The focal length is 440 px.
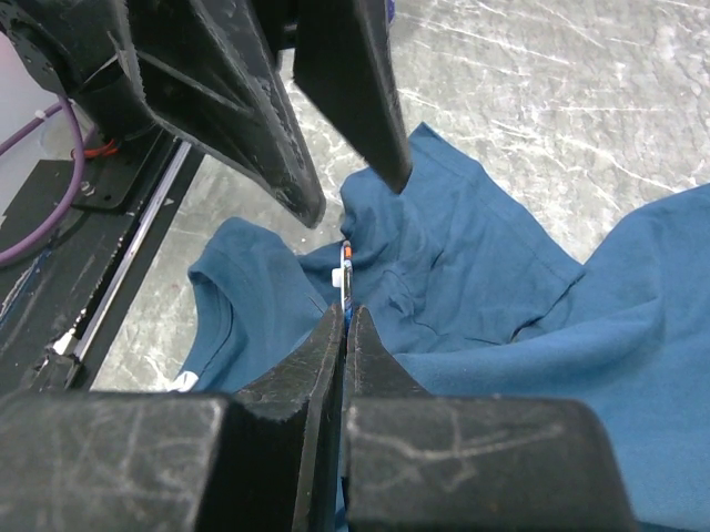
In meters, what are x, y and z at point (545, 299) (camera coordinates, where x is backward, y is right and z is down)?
(-0.287, 0.119, 0.024)

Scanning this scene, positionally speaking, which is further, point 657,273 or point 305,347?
point 657,273

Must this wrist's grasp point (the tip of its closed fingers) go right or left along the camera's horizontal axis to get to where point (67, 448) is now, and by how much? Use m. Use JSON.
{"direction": "left", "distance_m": 0.016}

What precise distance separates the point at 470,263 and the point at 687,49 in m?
0.302

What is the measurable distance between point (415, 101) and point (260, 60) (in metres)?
0.297

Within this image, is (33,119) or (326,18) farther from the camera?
(33,119)

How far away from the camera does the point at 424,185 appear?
34.6 cm

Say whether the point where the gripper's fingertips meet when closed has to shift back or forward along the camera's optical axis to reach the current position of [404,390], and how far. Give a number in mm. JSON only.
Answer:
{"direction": "back", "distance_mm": 69}

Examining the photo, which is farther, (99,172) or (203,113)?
(99,172)

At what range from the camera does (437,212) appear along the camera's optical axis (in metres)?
0.332

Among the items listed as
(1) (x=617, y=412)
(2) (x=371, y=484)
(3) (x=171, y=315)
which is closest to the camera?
(2) (x=371, y=484)

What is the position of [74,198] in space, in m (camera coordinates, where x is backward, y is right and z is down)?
(-0.373, -0.249, -0.056)

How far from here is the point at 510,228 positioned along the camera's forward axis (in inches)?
12.54

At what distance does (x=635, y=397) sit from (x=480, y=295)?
106mm

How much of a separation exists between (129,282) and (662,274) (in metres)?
0.386

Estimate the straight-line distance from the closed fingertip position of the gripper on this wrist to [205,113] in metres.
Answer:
0.088

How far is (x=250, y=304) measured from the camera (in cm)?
29.5

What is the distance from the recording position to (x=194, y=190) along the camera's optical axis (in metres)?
0.378

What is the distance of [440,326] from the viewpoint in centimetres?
28.6

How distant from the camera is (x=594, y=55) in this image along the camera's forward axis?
40.0 cm

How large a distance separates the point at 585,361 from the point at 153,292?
0.302 metres

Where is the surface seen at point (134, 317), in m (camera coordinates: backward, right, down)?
(-0.322, -0.170, 0.040)

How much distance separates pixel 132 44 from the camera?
13.7cm

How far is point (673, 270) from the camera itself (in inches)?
11.24

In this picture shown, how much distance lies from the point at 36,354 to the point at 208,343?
5.32 inches

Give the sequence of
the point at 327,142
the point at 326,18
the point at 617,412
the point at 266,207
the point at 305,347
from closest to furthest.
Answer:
the point at 305,347, the point at 326,18, the point at 617,412, the point at 266,207, the point at 327,142

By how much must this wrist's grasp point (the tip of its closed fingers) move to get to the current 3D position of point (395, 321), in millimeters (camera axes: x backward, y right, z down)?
(-140, 26, 20)
